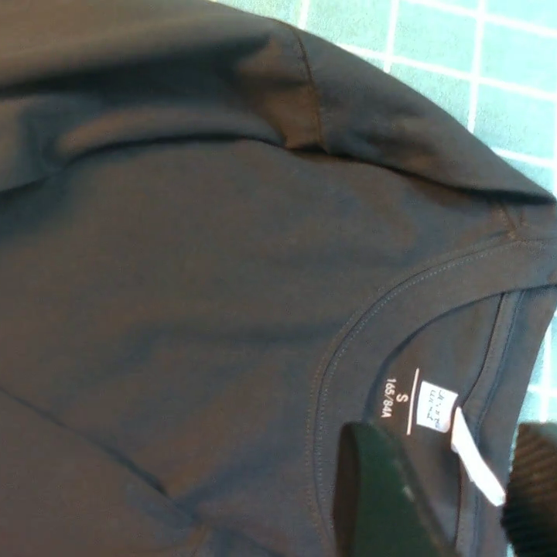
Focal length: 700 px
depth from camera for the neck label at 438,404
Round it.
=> 33 cm
